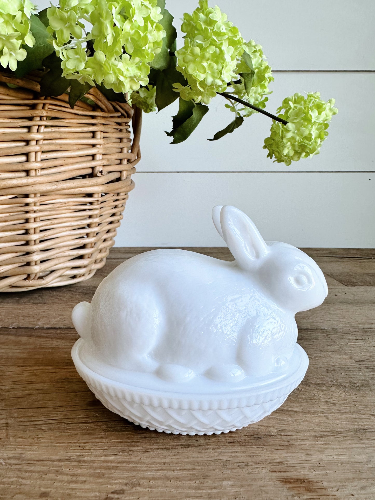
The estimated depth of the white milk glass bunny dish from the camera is 39 centimeters.
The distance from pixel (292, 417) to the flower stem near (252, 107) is 26 centimeters.
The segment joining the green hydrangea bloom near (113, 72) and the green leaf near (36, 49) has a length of 9 centimeters.
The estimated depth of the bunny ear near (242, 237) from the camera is 42 centimeters.
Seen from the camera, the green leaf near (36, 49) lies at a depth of 50 centimeters.
